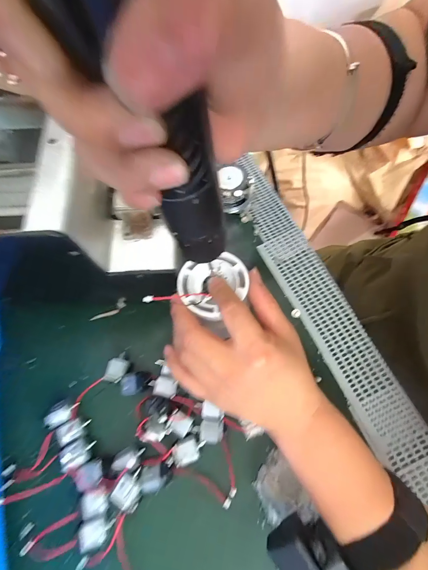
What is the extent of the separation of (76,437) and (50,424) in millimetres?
25

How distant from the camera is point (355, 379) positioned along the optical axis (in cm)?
25.7

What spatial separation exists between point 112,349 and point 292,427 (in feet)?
0.618

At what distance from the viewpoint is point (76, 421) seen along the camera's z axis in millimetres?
245

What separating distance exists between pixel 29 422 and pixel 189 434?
5.84 inches

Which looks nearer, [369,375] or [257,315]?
[257,315]

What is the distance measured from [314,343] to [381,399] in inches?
2.95

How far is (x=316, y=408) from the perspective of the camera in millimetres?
195

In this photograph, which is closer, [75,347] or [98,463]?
[98,463]

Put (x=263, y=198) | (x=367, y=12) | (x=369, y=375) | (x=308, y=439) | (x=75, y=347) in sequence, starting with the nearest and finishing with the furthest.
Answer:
(x=308, y=439), (x=369, y=375), (x=75, y=347), (x=263, y=198), (x=367, y=12)

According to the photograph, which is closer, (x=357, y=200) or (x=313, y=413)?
(x=313, y=413)

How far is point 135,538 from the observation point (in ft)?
1.210

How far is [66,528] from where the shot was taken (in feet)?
0.712

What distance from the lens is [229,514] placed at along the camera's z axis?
443mm

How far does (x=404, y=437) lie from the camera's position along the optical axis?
237 millimetres

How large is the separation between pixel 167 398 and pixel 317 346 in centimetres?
15.3

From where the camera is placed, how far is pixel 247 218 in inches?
12.52

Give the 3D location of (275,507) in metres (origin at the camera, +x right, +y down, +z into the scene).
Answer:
(0.052, 0.187, 0.226)

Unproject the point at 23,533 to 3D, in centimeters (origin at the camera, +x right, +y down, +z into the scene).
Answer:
(-15.7, 20.6, 22.2)

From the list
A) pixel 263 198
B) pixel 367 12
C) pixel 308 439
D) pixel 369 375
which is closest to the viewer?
pixel 308 439

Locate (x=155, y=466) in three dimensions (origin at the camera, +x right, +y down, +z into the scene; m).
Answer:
(-0.050, 0.154, 0.228)

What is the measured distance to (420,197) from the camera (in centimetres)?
84.0

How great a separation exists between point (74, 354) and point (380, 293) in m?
0.351
